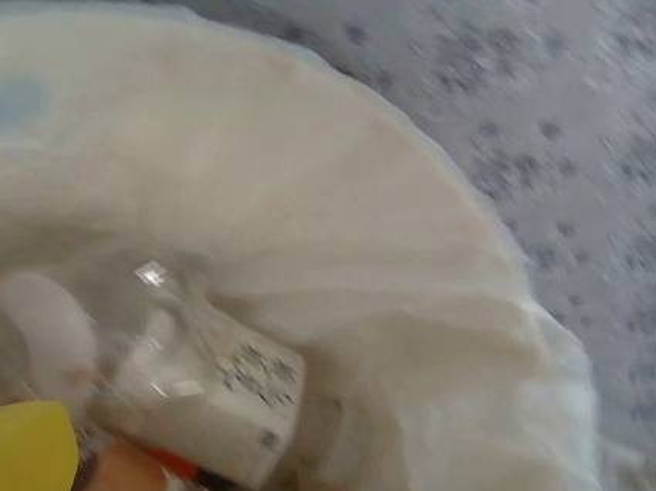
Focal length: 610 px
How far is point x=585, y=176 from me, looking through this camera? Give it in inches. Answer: The depth is 13.2in.
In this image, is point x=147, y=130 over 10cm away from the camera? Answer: yep
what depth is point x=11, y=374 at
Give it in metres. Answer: Around 0.236m.
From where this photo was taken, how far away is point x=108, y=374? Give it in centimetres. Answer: About 27.1cm from the camera.
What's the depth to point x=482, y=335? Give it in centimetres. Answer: Its depth is about 22.6cm.
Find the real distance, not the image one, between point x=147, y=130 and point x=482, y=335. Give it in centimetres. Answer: It comes to 16.4cm.
